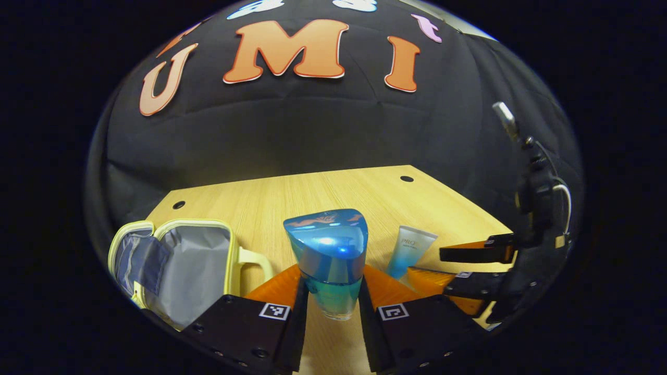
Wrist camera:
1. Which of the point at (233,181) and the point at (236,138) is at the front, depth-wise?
point at (236,138)
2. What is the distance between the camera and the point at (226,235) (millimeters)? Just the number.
275
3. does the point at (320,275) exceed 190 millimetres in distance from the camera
No
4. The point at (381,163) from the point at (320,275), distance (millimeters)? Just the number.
688
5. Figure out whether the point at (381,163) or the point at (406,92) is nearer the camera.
point at (406,92)
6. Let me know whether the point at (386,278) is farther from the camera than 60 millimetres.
Yes
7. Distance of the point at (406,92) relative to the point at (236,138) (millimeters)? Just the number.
676
